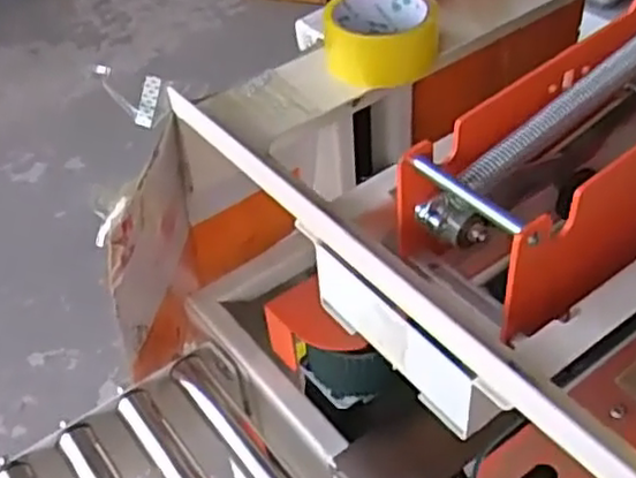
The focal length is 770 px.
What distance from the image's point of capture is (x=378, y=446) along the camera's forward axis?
73.1 cm

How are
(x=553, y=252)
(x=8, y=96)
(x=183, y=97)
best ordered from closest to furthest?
(x=553, y=252)
(x=183, y=97)
(x=8, y=96)

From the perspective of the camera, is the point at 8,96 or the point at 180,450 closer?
the point at 180,450

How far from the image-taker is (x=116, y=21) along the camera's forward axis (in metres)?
2.615

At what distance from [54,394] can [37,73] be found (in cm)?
121.4

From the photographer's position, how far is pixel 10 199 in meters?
2.016

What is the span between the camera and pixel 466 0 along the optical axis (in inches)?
27.38

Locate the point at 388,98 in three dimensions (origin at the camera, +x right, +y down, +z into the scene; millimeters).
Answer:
(78, -155, 849)

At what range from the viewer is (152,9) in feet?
8.734

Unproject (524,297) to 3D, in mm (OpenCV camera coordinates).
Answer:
(118, 34, 440)

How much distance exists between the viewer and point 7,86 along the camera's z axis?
219.7 centimetres

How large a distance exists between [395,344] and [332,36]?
0.939ft

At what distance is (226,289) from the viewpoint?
0.757 meters

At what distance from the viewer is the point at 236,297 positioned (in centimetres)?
74.7

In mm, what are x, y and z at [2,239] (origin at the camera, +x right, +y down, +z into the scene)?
(-830, 0, 2020)

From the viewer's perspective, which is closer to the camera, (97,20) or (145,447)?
(145,447)

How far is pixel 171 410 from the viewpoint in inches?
26.52

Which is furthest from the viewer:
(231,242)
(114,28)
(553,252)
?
(114,28)

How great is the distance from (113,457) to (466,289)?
33.1 centimetres

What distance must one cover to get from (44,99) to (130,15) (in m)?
0.607

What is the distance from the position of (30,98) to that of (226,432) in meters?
1.776

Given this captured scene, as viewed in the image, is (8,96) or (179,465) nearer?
(179,465)

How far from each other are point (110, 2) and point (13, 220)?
3.331ft
